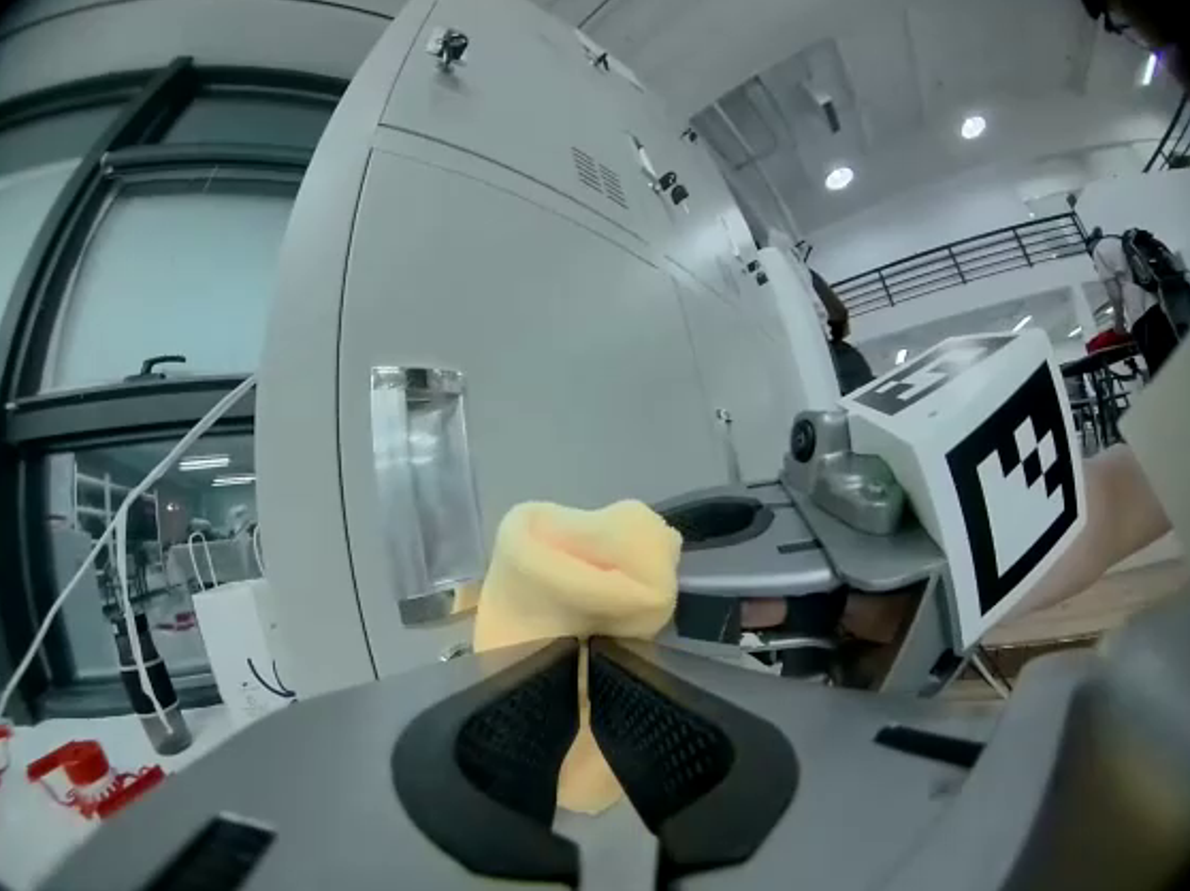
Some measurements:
Q: Quick check: width of the door handle? [mm]
A: 42 mm
Q: the depth at the cloth? [mm]
A: 80 mm
Q: the depth at the door handle? [mm]
A: 129 mm
